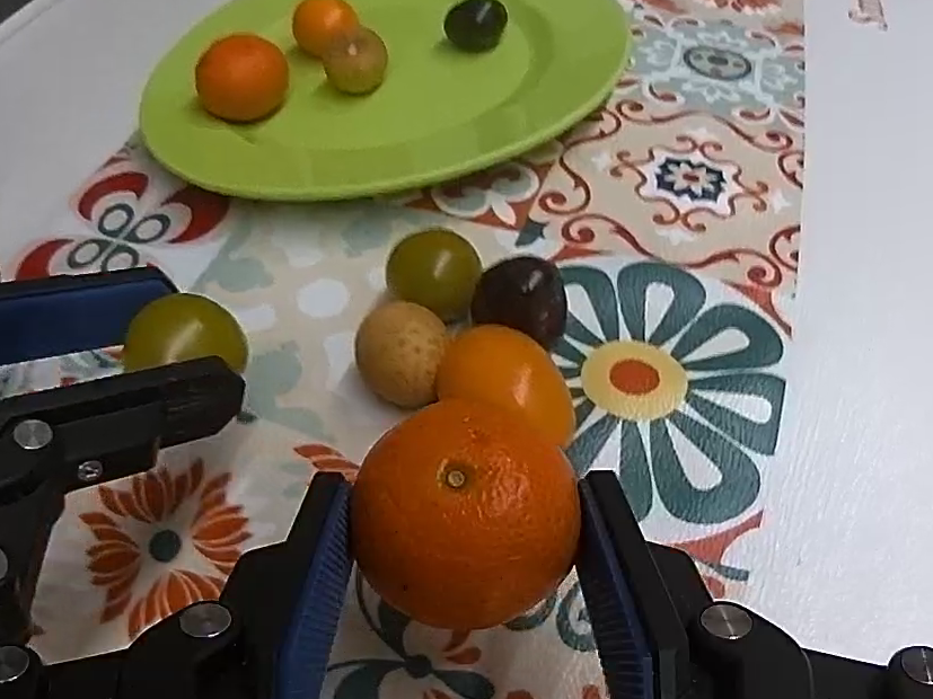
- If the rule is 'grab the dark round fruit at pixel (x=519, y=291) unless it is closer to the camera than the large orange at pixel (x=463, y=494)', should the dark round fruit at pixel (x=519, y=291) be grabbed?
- yes
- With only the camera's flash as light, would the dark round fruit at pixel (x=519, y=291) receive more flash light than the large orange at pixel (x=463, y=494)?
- no
